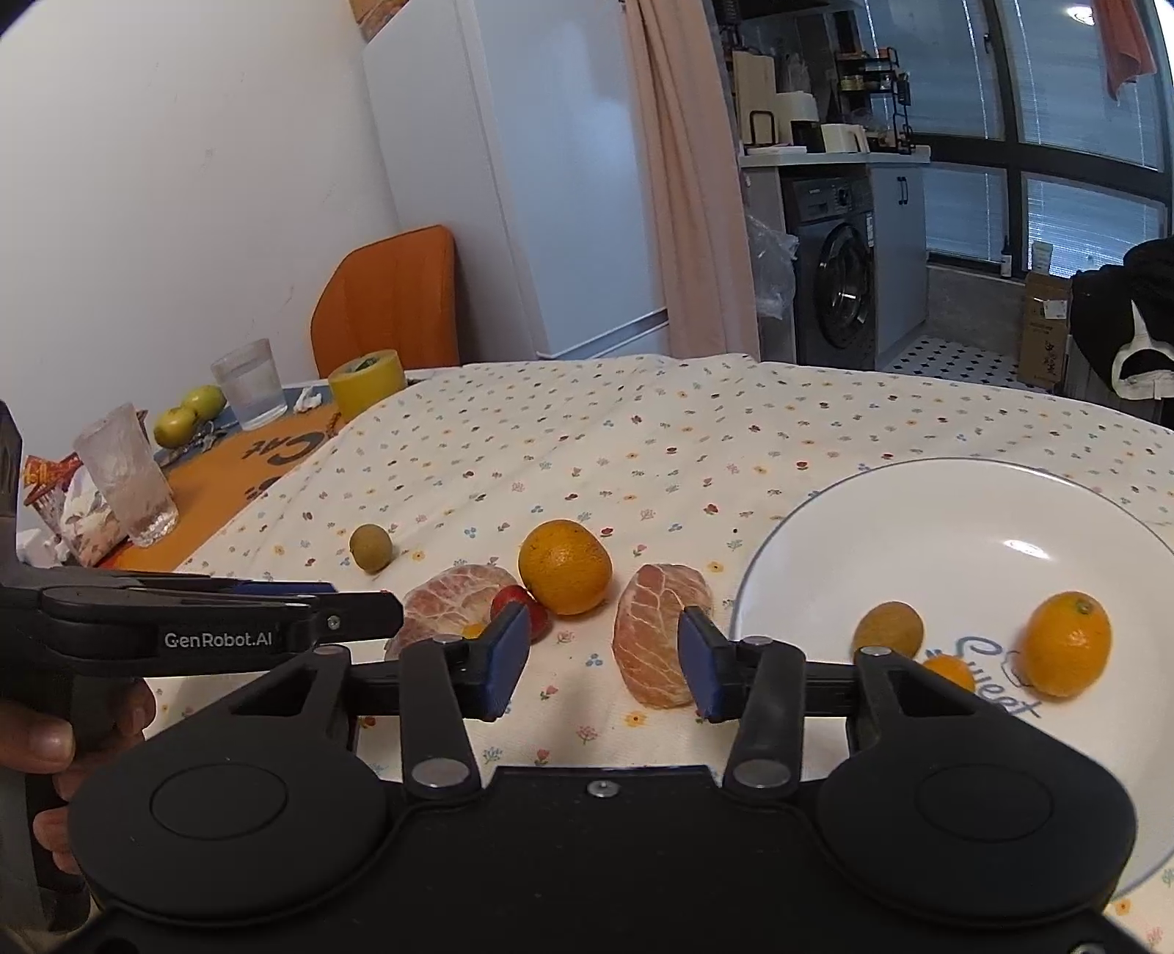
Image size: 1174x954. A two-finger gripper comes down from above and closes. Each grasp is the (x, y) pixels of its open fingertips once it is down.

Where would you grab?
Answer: [[332, 574], [423, 539]]

